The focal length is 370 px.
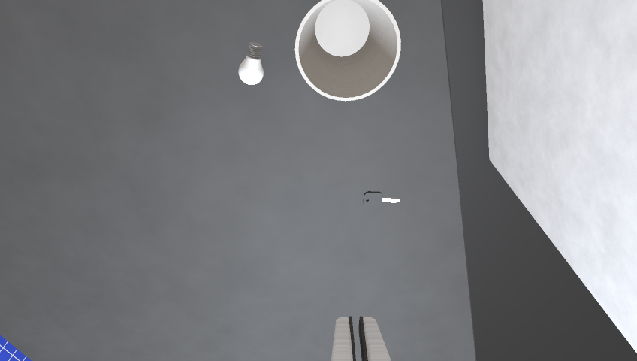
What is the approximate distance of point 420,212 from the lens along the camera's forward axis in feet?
1.717

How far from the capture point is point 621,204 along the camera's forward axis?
0.671 meters

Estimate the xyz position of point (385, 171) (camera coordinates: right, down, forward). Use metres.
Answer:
(0.087, -0.011, 0.487)

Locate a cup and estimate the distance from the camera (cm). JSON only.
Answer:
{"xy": [348, 47], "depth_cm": 39.7}

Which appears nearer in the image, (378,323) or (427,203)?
(427,203)

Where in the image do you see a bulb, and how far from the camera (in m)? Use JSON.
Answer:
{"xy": [252, 65], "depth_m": 0.389}

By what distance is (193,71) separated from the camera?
1.362 feet

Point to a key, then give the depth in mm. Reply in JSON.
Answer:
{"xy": [376, 199], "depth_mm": 507}

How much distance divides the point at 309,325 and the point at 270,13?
0.510 meters

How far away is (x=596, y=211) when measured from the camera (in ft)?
2.484

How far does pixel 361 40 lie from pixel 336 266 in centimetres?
33.8

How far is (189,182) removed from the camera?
0.495 metres

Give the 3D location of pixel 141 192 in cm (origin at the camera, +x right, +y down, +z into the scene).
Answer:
(-23.8, 1.7, 50.5)

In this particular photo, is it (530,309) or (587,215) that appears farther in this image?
(530,309)

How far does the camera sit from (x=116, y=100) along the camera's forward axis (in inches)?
17.06

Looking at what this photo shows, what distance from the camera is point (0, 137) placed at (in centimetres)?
45.9

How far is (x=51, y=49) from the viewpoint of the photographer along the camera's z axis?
40.2cm

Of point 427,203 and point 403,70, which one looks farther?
point 427,203

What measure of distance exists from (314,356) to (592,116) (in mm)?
686

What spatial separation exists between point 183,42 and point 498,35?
92.8cm
